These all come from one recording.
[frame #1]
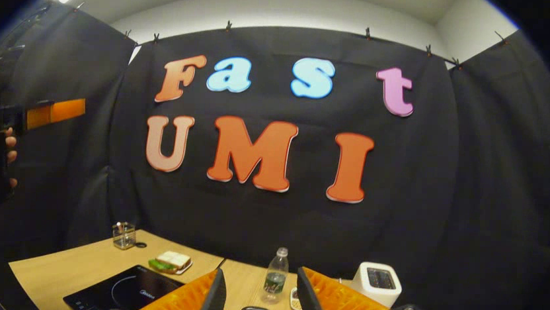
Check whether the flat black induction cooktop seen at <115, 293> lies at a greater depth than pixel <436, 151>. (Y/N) N
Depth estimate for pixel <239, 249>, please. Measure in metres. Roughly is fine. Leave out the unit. 0.82
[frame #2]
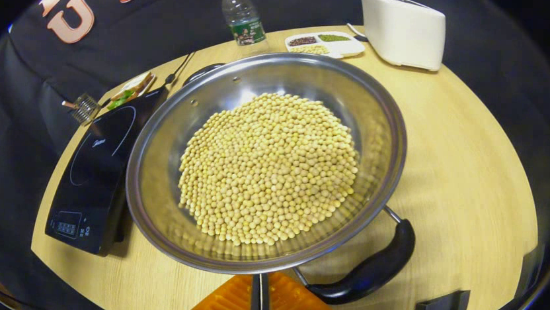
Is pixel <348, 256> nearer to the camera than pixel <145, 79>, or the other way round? pixel <348, 256>
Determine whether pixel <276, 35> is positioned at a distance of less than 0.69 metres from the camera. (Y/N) Y
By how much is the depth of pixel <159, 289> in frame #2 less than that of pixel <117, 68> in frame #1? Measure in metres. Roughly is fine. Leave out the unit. 0.80
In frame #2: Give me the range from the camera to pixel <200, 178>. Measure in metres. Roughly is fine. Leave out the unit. 0.20
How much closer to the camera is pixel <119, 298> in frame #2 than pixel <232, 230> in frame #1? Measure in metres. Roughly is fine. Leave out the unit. 0.69
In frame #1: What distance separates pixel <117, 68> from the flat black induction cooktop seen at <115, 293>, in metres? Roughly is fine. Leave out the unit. 1.36
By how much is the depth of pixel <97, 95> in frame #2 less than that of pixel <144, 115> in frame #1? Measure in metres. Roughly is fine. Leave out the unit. 0.24
